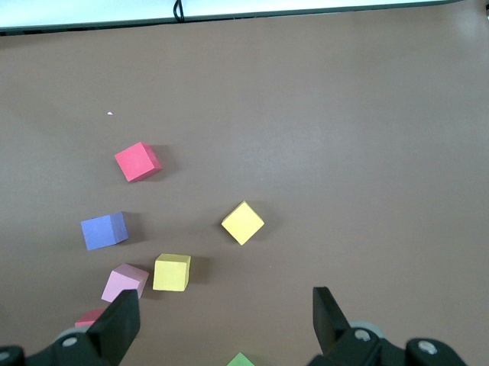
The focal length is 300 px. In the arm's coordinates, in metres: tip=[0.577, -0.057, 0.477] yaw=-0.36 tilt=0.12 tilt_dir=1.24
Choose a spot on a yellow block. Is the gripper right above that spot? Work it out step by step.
Yellow block: at (241, 223)
Going straight down, the gripper lands at: (239, 215)
Error right in the image ~ 0.004 m
Error up in the image ~ -0.016 m
Image right, in the arm's axes = (cos(yaw), sin(yaw)) = (cos(-0.36), sin(-0.36)) = (0.936, -0.352)
Image up, in the arm's axes = (-sin(yaw), cos(yaw)) = (0.352, 0.936)
Move = error right * image right + error up * image up = 0.004 * (0.936, -0.352) + (-0.016) * (0.352, 0.936) = (-0.002, -0.016) m
New position = tip + move = (0.577, -0.057) + (-0.002, -0.016) = (0.575, -0.073) m
Distance to move = sqrt((-0.002)**2 + (-0.016)**2) = 0.016 m
Lined up (within 0.02 m)? 0.016 < 0.02, so yes
